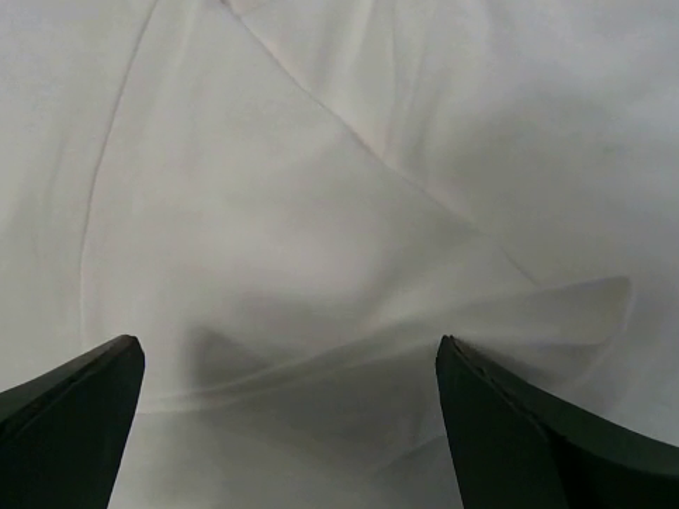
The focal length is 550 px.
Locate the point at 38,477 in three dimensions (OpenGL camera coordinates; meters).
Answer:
(-0.051, -0.038, -0.088)

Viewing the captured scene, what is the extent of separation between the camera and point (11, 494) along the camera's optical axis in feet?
0.27

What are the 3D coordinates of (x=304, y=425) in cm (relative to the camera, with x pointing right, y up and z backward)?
(-1.1, -5.5, -17.5)

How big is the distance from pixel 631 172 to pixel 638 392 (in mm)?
58

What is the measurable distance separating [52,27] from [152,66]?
4.4 cm

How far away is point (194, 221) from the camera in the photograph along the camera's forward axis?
0.18 meters

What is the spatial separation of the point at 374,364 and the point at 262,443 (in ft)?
0.16

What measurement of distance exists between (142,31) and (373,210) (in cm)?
9.8

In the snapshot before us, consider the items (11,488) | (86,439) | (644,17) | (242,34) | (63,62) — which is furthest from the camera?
(63,62)

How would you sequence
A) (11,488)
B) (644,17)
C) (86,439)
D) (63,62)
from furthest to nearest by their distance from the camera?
1. (63,62)
2. (644,17)
3. (86,439)
4. (11,488)

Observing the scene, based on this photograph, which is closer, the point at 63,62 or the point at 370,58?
the point at 370,58

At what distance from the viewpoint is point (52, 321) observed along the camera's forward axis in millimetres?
203

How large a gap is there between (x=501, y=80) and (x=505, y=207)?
3.4 cm

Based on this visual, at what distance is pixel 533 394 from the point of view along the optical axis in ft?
0.33

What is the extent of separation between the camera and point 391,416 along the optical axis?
167 mm

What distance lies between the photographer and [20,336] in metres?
0.21

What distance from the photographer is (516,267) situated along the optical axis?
154 millimetres

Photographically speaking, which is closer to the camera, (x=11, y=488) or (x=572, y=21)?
(x=11, y=488)

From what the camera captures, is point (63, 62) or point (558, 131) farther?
point (63, 62)

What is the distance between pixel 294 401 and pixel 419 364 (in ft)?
0.14

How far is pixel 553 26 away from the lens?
0.15 metres

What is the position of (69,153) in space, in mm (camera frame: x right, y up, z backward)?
(-97, 36, -195)

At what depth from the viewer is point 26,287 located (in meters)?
0.21
